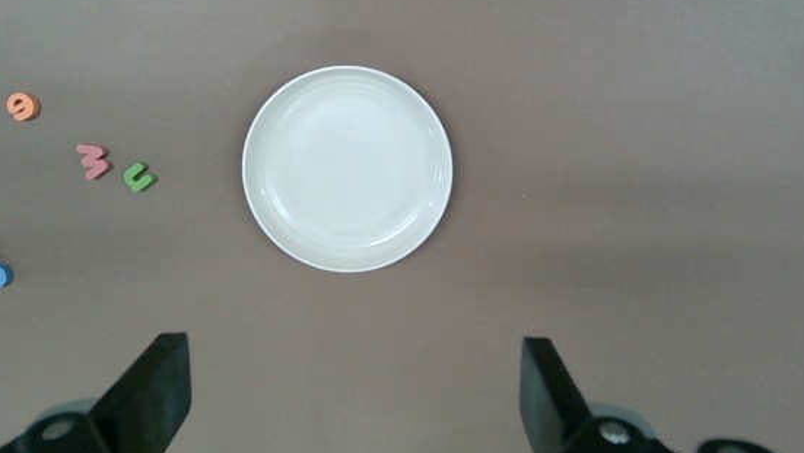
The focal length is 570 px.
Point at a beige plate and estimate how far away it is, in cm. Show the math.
Pixel: (348, 167)
Edges: (241, 169), (453, 169)
Apparent size = 453 − 241 = 212 px
Physical size ≈ 20.1 cm
Depth = focal length × physical size / apparent size = 570 × 20.1 / 212 = 54.0 cm
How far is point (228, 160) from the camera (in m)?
0.558
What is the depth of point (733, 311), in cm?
57.1
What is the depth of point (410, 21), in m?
0.534
